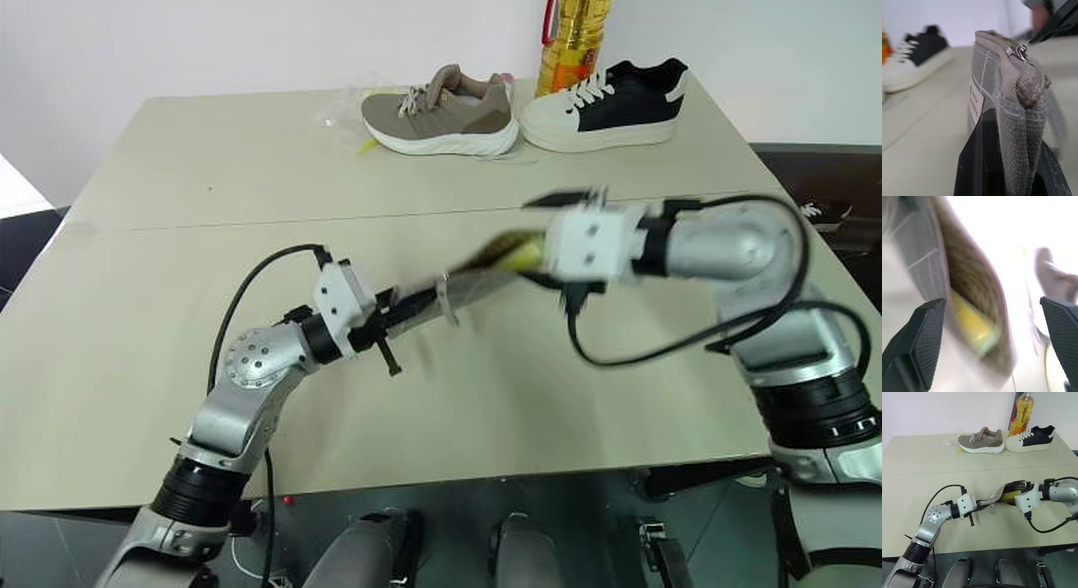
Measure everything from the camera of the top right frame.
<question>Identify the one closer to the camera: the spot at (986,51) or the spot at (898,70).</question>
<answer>Comparing the spot at (986,51) and the spot at (898,70), the smaller distance from the camera belongs to the spot at (986,51).</answer>
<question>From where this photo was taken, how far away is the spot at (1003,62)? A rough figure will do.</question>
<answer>In camera coordinates, the spot at (1003,62) has a depth of 7 cm.</answer>
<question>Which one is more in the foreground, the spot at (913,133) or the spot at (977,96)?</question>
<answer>Out of the spot at (913,133) and the spot at (977,96), closest to the camera is the spot at (977,96).</answer>
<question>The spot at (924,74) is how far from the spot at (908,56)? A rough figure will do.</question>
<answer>As the crow flies, the spot at (908,56) to the spot at (924,74) is 6 cm.</answer>
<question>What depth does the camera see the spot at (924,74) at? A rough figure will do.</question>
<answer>The camera is separated from the spot at (924,74) by 48 cm.</answer>
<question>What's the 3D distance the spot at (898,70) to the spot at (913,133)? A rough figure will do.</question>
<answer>From the spot at (898,70) to the spot at (913,133) it is 21 cm.</answer>
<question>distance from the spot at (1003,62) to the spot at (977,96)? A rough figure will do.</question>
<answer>The spot at (1003,62) and the spot at (977,96) are 6 cm apart.</answer>
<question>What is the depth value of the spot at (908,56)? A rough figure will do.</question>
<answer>Relative to the camera, the spot at (908,56) sits at a depth of 47 cm.</answer>
